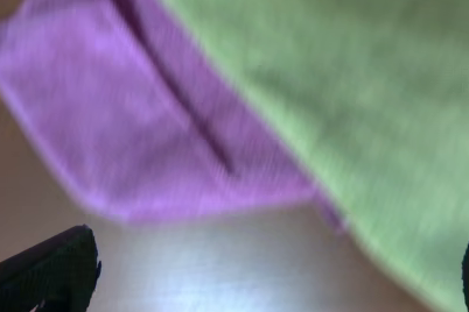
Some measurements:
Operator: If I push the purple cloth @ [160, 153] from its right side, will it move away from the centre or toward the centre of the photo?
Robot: away from the centre
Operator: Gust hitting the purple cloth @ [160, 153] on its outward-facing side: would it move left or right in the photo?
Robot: right
